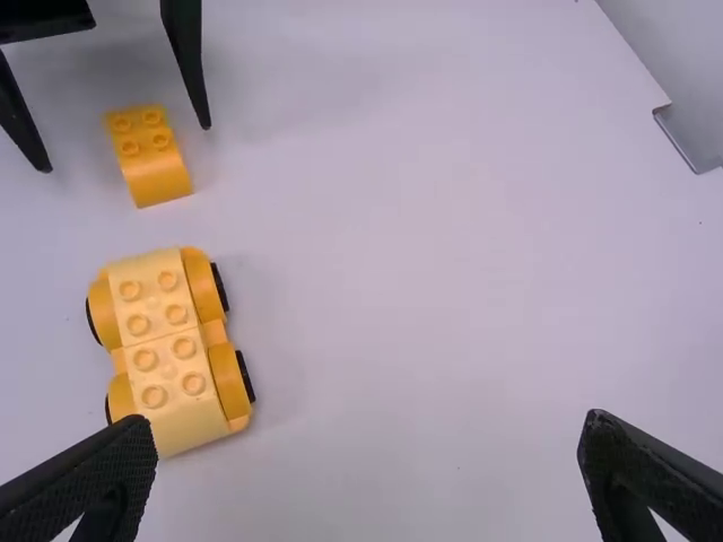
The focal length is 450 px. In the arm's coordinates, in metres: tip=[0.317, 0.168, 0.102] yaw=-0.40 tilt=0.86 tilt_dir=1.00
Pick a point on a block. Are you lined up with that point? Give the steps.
Block: at (154, 169)
Spot straight below the gripper: (311, 450)
Offset right in the picture: about -0.092 m
Offset up in the picture: about 0.140 m
Picture right, in the arm's axes = (cos(yaw), sin(yaw)) = (cos(-0.40), sin(-0.40)) = (0.921, -0.389)
Picture up, in the arm's axes = (-sin(yaw), cos(yaw)) = (0.389, 0.921)
Move = offset right * picture right + offset up * picture up = -0.092 * (0.921, -0.389) + 0.140 * (0.389, 0.921) = (-0.030, 0.165) m
Goal = tip + move = (0.317, 0.168) + (-0.030, 0.165) = (0.287, 0.333) m
Distance to move = sqrt((-0.030)^2 + 0.165^2) = 0.168 m
Lined up (within 0.02 m)? 0.168 >= 0.02, so no
